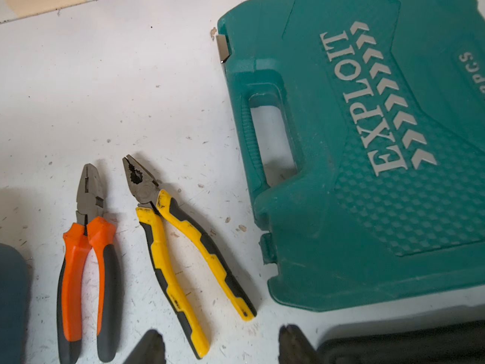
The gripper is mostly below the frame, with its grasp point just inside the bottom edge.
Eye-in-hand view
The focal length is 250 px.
Compute the depth of the orange combination pliers located at (73, 287) in camera coordinates. Measure in inches.
Answer:
8.5 inches.
need to line the fingers up with the green tool case located at (396, 175), which way, left or right?
Answer:
Right.
On the wrist camera, does the arm need to shift up or down to be pointed dead at the green tool case located at (396, 175)?
Answer:
Up.
Is the gripper's aim off the yellow combination pliers located at (142, 183) by no more than 2 inches? Write 1 for yes and 0 for no.
Answer:
0
How far must the end effector move forward until its tips are level with the yellow combination pliers located at (142, 183) (inches)?
Answer:
6.1 inches.
The gripper needs to line up with the orange combination pliers located at (73, 287); what side-to-side move does that take (inches)?
Answer:
5.1 inches to the left.
